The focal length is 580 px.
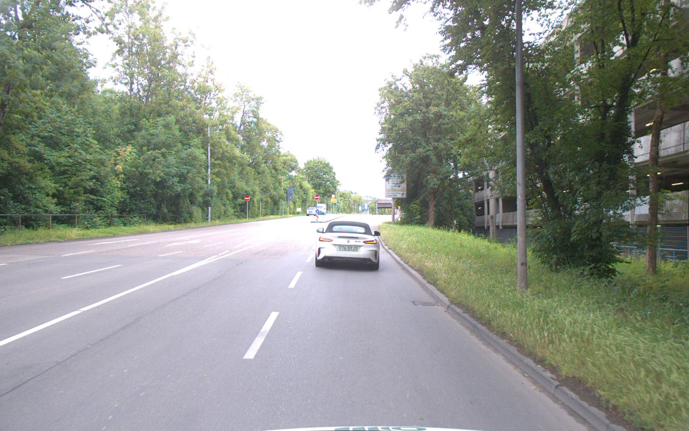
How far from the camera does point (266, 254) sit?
20695mm

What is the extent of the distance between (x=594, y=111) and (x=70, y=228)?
25.1m

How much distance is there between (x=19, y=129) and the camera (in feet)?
89.6

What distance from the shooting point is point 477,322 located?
27.0ft

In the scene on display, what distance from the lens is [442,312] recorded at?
9.77 meters

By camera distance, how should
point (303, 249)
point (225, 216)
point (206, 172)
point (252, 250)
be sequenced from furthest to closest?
point (225, 216)
point (206, 172)
point (303, 249)
point (252, 250)

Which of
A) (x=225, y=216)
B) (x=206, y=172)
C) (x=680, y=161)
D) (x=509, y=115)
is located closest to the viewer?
(x=509, y=115)

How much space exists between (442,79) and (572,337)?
9.36m

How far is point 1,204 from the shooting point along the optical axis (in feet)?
81.0

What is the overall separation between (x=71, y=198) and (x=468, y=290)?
25.5 metres

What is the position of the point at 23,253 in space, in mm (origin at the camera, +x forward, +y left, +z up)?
(19677, 11081, -1326)

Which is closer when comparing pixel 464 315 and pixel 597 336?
pixel 597 336

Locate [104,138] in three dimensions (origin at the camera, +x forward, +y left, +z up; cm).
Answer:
(3653, 1548, 439)

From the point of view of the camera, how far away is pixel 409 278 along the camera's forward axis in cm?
1468

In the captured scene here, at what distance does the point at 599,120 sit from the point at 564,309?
484 inches

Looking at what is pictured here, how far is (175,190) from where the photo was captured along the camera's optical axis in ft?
132

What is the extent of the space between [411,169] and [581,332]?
42.6m

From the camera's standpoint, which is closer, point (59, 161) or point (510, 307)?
point (510, 307)

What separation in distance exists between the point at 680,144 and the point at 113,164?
101 feet

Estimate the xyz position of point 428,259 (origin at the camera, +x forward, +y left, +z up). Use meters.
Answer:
(17.71, -2.40, -1.38)

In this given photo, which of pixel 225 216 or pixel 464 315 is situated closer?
pixel 464 315

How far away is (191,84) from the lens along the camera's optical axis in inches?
2024

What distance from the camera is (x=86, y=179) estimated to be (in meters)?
30.1
